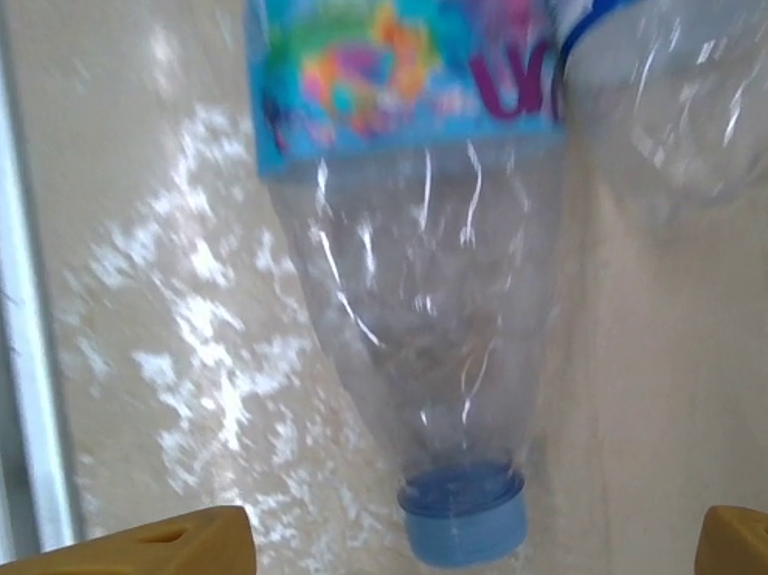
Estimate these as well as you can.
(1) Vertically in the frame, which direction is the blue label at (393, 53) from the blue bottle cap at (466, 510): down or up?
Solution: up
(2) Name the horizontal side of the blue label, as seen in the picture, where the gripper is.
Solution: right
